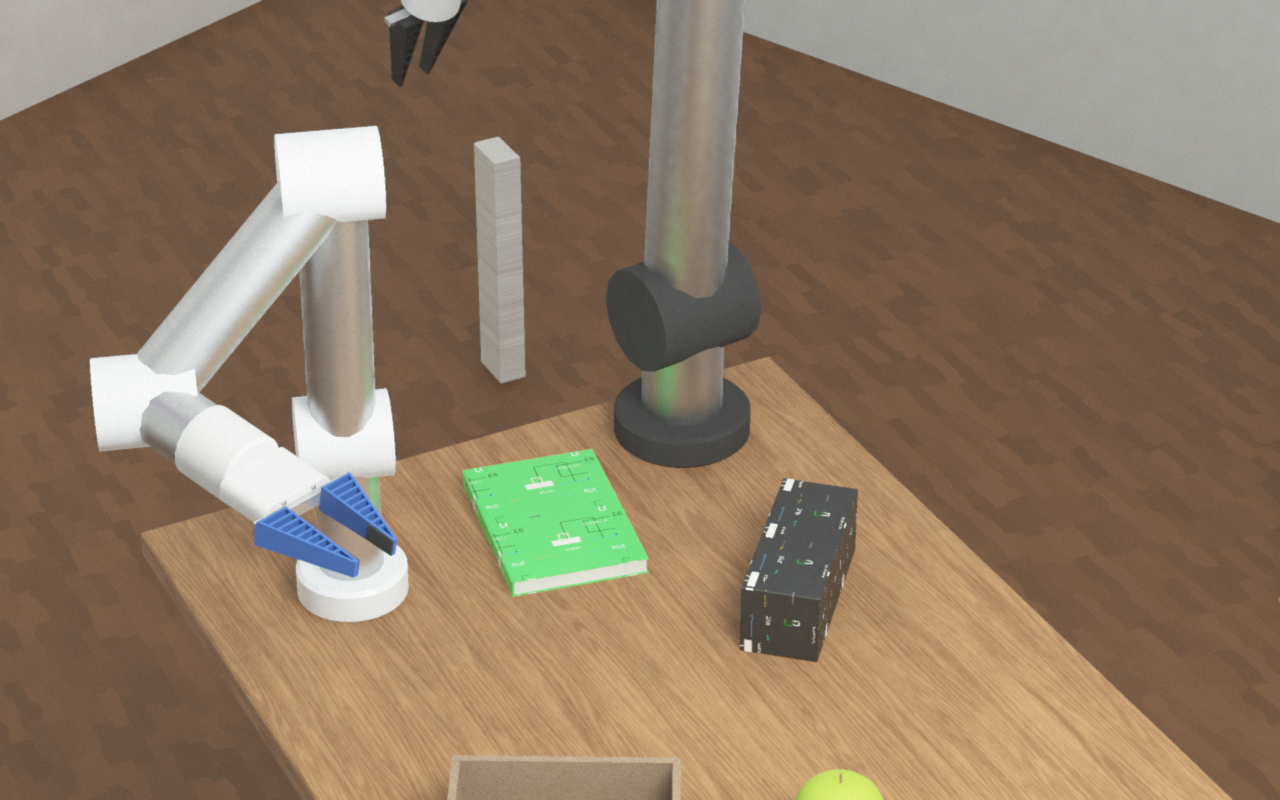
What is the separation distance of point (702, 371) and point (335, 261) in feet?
1.770

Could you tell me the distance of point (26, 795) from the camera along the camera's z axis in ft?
12.636

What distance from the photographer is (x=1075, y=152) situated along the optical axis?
5.320m

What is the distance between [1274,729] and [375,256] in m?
1.786

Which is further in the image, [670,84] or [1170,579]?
[1170,579]

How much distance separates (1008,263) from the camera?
4991 mm

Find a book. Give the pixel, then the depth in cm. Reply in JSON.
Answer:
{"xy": [554, 522], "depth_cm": 293.1}

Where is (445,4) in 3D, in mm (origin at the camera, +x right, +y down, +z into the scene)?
(-210, -428, 3242)

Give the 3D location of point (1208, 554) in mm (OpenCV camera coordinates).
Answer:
(815, 222, 4297)

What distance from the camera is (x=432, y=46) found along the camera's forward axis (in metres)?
3.344

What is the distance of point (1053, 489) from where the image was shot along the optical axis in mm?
4435

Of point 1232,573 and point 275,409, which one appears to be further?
point 275,409

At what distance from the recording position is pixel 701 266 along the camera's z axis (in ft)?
9.647

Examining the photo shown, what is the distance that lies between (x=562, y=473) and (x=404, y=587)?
0.240m

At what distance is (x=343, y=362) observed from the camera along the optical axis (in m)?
2.670

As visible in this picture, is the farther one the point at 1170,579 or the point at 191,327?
the point at 1170,579

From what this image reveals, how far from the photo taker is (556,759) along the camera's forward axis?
2.552 m

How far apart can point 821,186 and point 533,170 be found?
50.6cm
